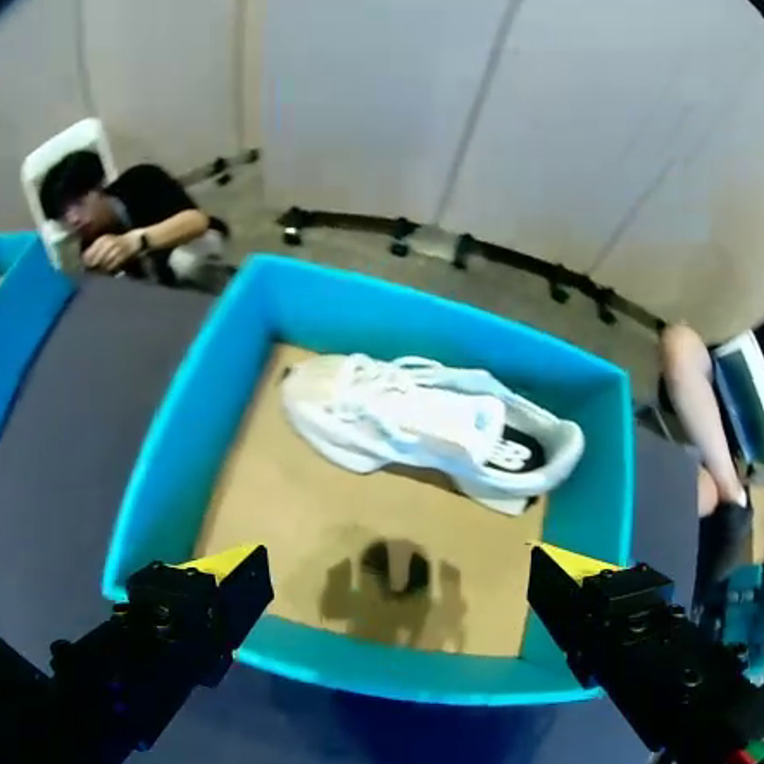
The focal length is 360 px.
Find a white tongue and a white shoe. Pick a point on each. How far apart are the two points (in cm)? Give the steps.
White tongue: pixel (444, 416), depth ≈ 30.7 cm
White shoe: pixel (371, 414), depth ≈ 29.7 cm
Offset in the image plane ≈ 6.1 cm
Depth offset = 30.7 - 29.7 = 1.0 cm
Straight-line distance = √(offset in the image plane² + depth offset²) = √(6.1² + 1.0²) = 6.2 cm
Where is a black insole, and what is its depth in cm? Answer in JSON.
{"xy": [521, 454], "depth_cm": 35.3}
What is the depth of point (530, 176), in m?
1.187
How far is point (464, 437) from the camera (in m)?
0.297
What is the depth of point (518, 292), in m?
1.624
